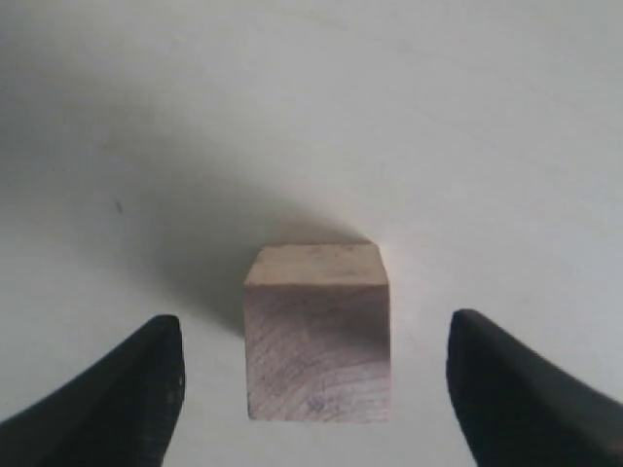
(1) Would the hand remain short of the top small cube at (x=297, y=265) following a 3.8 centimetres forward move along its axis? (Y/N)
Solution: N.
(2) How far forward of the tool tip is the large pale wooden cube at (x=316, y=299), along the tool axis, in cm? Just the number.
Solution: 0.7
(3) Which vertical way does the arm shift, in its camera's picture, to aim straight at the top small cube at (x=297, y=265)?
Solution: up
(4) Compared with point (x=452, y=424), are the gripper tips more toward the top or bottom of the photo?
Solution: Top.
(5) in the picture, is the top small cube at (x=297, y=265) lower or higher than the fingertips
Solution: Higher.
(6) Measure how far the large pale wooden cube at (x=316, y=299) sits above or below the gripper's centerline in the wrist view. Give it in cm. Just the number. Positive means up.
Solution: +1.0
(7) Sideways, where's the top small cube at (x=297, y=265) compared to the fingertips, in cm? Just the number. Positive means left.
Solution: +0.5
